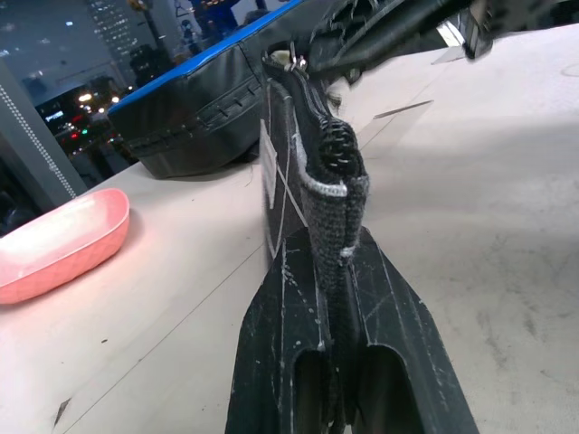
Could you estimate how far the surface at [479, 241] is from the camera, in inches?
8

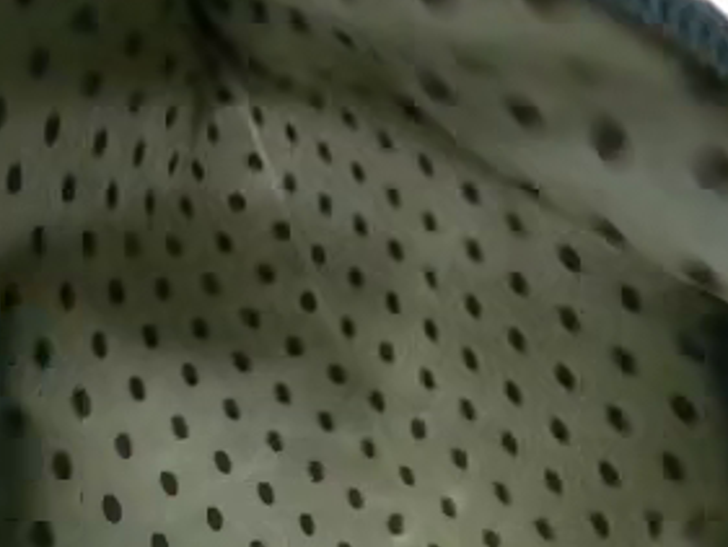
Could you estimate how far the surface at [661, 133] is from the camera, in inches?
3

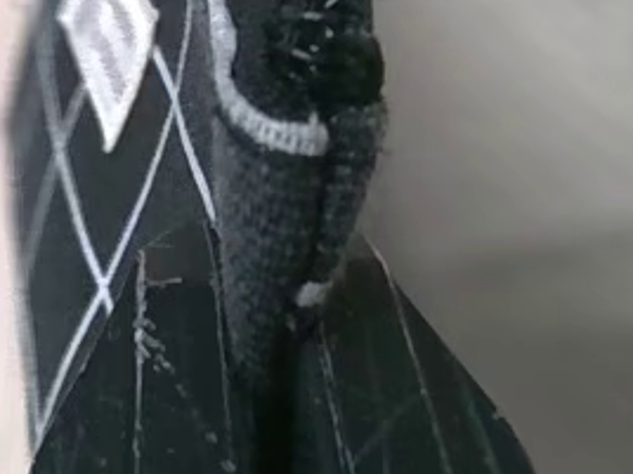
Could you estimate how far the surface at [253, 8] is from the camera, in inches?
3

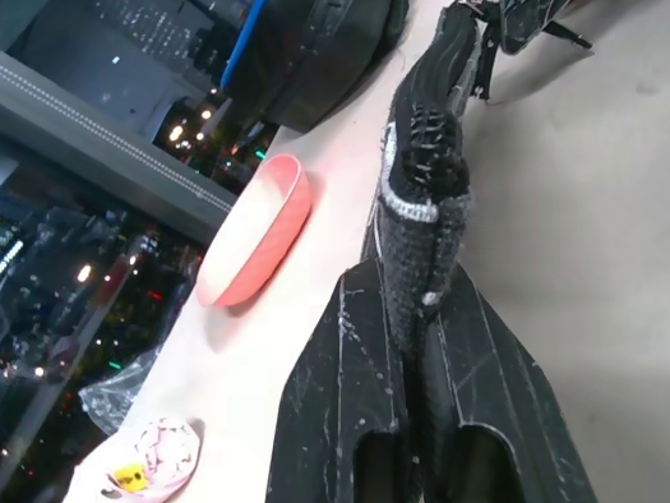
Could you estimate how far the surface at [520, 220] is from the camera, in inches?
8

